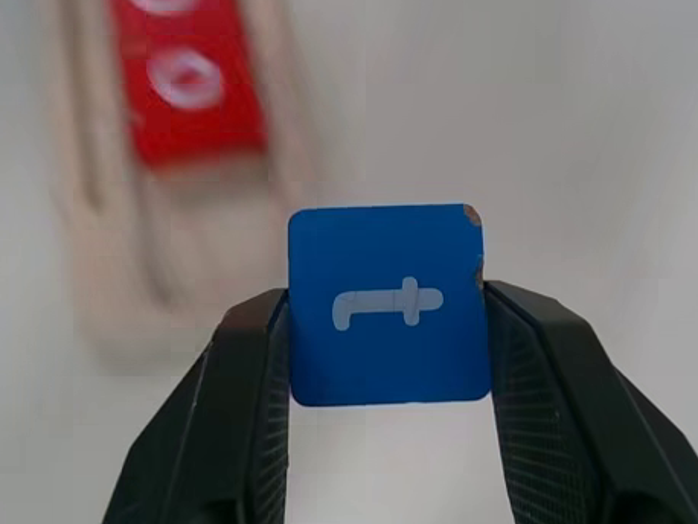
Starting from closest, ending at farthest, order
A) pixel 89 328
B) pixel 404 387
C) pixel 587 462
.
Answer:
pixel 587 462 < pixel 404 387 < pixel 89 328

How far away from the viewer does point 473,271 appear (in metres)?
0.096

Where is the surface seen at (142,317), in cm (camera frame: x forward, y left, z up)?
(14.3, 4.9, -1.3)

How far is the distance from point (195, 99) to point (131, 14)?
28 mm

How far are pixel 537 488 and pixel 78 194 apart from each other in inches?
4.86

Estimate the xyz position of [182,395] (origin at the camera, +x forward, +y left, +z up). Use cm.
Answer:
(7.1, 2.0, -1.6)

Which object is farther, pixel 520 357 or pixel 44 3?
pixel 44 3

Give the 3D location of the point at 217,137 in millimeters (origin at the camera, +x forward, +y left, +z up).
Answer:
(146, 32, 30)

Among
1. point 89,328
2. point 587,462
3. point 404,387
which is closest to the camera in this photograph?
point 587,462

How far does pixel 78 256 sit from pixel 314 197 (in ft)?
0.191

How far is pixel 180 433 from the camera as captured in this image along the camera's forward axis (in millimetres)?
65

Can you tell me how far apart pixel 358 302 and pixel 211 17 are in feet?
0.308

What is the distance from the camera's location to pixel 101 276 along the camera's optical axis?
0.144 metres

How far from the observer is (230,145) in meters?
0.148

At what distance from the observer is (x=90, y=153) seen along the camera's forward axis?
148 mm

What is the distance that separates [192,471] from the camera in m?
0.061

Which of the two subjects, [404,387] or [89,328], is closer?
[404,387]

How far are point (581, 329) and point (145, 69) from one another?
121mm

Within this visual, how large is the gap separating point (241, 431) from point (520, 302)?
44 millimetres

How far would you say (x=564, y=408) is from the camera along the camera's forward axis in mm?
65

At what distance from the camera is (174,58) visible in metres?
0.148

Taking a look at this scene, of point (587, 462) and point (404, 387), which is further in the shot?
point (404, 387)

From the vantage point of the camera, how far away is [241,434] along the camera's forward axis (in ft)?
0.210
